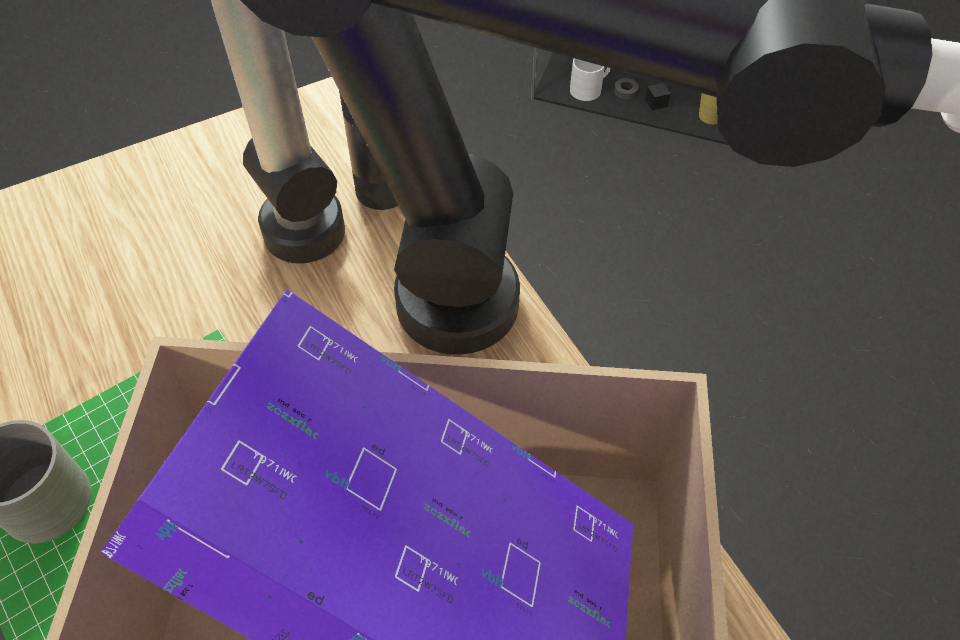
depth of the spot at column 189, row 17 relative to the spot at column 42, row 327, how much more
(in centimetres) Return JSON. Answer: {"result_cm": 160.3}
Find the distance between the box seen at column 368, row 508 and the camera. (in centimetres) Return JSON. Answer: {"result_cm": 48.1}
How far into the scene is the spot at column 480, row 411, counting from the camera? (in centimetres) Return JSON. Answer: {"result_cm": 67.2}
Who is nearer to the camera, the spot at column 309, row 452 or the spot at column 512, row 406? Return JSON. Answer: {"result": "spot at column 309, row 452"}
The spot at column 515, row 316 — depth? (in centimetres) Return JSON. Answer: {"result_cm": 83.8}
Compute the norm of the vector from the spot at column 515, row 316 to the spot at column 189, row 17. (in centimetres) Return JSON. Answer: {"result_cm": 200.8}
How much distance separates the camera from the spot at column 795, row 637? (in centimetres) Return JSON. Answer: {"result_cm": 148.1}
